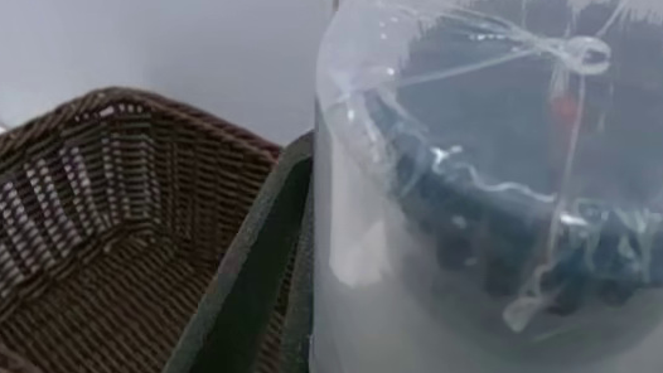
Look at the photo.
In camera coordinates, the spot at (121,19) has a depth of 531mm.
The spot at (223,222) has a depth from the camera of 521mm.
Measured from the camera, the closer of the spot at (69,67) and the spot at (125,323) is the spot at (125,323).
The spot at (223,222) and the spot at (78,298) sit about 98mm from each other.
